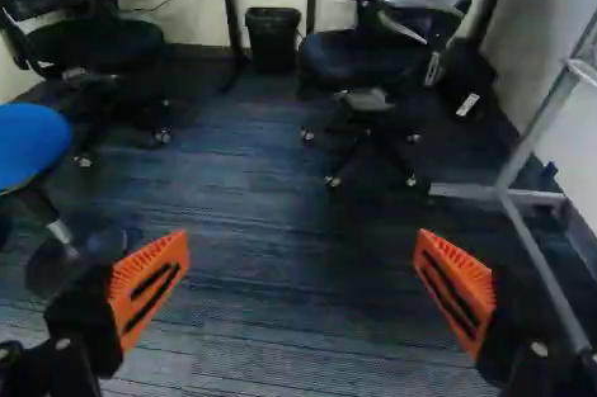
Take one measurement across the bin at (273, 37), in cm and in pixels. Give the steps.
Physical span ≈ 42.8 cm
Opposite edges: (273, 8), (273, 72)
Apparent span = 72 − 8 = 64 px
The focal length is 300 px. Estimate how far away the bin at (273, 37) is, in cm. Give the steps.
Depth = focal length × physical span / apparent span = 300 × 42.8 / 64 = 200.6 cm
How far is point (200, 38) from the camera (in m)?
2.41
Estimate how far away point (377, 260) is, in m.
1.10
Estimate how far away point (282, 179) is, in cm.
140.6
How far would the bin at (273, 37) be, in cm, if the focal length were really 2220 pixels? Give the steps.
Depth = focal length × physical span / apparent span = 2220 × 42.8 / 64 = 1484.6 cm
